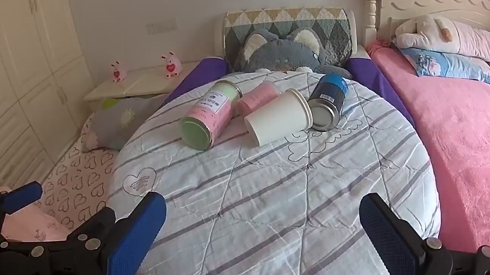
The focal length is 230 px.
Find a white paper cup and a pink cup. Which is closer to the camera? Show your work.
White paper cup: pixel (287, 115), depth ≈ 35.5 cm
Pink cup: pixel (266, 91), depth ≈ 40.9 cm
Comparison: 35.5 < 40.9
Closer: white paper cup
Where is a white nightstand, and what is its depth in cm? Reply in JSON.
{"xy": [149, 81], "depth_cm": 135.0}
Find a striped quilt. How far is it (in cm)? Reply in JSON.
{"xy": [262, 244], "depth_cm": 23.5}
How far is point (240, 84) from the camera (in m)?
0.562
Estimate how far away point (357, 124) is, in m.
0.393
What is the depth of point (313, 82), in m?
0.535
